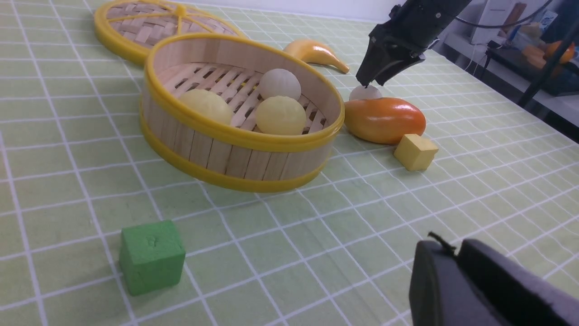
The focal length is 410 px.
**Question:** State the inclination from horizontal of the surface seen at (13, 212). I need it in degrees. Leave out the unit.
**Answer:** 0

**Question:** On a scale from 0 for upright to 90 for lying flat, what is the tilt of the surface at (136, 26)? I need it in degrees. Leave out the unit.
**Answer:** 75

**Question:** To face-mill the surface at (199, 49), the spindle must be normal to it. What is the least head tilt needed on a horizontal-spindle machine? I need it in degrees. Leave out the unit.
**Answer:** 2

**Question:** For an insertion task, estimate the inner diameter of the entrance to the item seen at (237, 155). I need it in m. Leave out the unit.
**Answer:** 0.213

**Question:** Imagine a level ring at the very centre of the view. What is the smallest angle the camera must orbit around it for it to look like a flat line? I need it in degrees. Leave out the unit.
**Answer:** 35

